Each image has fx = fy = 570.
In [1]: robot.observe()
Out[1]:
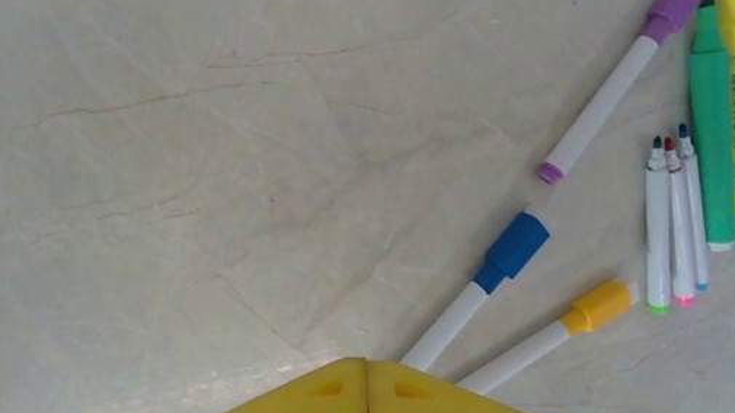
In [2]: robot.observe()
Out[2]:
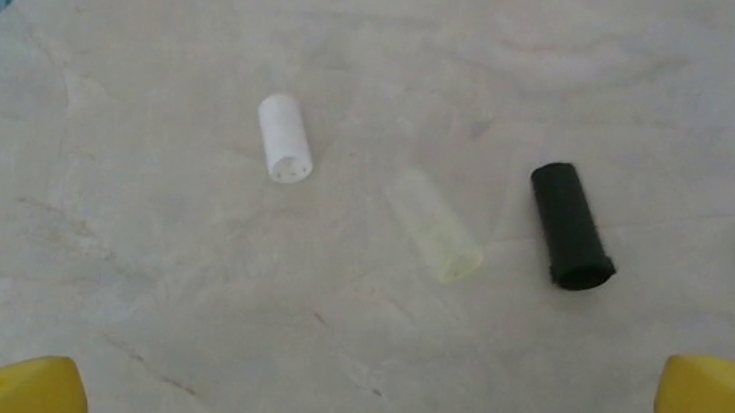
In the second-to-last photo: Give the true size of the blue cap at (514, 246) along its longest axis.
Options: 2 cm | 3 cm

3 cm

